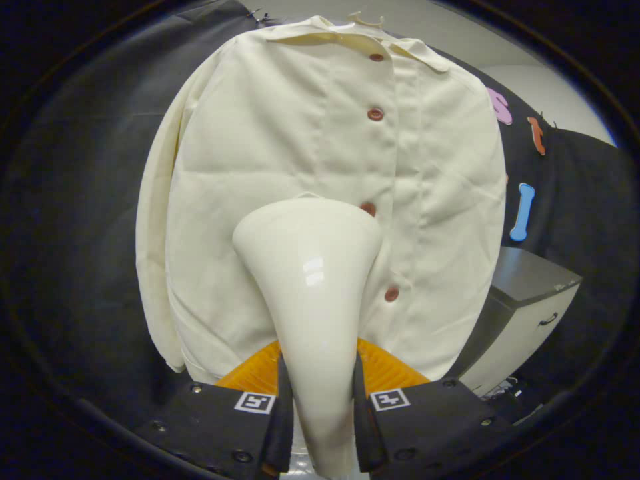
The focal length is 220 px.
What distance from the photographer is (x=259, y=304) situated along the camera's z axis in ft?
0.53

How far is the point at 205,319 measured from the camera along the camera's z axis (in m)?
0.16

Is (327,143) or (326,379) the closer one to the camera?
(326,379)

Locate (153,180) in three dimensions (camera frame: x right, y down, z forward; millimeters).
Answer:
(-152, -63, 143)

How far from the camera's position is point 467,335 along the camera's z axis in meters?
0.19

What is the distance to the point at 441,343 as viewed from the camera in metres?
0.19

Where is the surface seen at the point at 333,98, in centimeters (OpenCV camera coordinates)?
(1.0, -13.3, 13.8)

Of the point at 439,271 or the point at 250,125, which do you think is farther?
the point at 439,271

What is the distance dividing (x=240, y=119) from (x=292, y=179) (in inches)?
2.93

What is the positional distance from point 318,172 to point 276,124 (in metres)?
0.06

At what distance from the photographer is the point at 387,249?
166 mm

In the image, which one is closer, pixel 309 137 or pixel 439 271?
pixel 309 137

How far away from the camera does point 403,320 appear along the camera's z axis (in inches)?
7.14

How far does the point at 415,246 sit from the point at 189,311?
20.8 cm

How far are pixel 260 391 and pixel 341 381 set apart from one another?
0.04 metres

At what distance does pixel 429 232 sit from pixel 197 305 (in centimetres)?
21.3

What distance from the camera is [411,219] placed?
16.5 centimetres

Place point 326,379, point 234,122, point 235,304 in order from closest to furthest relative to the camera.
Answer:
point 326,379 → point 234,122 → point 235,304

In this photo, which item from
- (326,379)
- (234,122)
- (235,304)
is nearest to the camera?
(326,379)

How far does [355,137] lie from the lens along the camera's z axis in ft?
0.48

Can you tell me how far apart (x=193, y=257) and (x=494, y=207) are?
0.29 m

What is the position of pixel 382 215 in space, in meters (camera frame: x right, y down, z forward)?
(0.048, -0.022, 0.159)

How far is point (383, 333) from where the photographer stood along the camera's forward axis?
18.1cm
